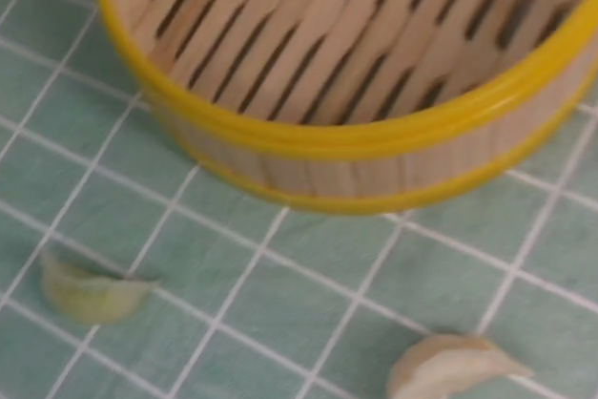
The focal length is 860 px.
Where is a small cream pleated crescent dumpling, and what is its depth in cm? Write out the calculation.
Position in the image: (449, 361)
Edge pixels: (429, 336), (453, 393)
Size in pixels = √((453 − 429)² + (393 − 336)²) = 62 px
Physical size ≈ 2.3 cm
Distance = focal length × physical size ÷ size in pixels = 860 × 2.3 ÷ 62 = 31.9 cm
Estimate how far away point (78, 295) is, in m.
0.38
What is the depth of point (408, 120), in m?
0.32
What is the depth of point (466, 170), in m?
0.35
